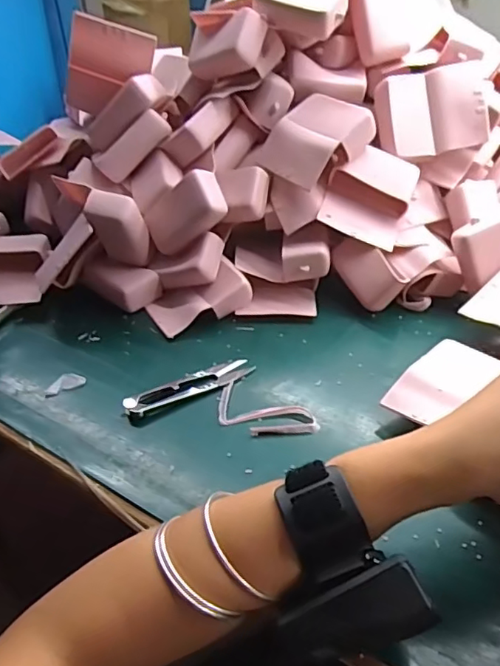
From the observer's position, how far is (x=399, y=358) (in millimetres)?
458

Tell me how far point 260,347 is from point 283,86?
9.14 inches

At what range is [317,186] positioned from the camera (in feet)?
1.65

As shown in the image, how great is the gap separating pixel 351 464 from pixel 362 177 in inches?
12.03

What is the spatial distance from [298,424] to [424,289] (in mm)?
187

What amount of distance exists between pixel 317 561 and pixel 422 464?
6.8cm

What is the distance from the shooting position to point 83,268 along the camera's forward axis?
1.706ft

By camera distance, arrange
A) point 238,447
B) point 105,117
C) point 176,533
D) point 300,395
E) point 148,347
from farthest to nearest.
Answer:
point 105,117 > point 148,347 > point 300,395 > point 238,447 > point 176,533

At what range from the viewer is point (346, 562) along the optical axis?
0.865 feet

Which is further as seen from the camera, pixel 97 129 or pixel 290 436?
pixel 97 129

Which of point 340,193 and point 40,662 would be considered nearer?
point 40,662

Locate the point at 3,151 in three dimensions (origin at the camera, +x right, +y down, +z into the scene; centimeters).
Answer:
(-25.8, -18.5, 62.3)

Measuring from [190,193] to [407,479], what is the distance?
1.082 ft

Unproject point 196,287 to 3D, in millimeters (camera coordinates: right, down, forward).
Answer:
(-48, -37, 512)

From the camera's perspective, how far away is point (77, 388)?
42.9 cm

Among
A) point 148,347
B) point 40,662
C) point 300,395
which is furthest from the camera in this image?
point 148,347

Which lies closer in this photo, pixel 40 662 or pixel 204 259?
pixel 40 662

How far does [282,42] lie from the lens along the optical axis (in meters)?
0.54

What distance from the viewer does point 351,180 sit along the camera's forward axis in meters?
0.51

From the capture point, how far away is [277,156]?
0.51 m

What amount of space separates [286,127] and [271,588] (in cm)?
38.0

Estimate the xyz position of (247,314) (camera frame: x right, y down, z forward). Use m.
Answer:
(-0.002, -0.014, 0.506)

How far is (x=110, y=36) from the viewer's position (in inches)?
19.93
